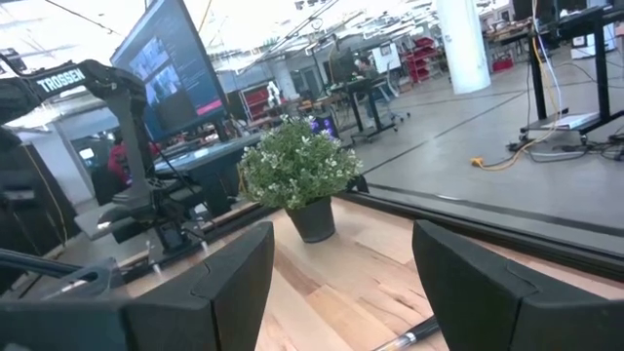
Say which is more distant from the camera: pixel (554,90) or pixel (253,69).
pixel (253,69)
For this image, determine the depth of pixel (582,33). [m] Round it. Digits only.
2.4
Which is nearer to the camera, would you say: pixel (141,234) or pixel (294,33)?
pixel (141,234)
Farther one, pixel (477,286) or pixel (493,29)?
pixel (493,29)
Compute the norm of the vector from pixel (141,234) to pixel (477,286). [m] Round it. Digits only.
1.1
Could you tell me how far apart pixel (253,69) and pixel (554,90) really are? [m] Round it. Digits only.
3.9
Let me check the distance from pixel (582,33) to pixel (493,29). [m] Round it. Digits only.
2.8
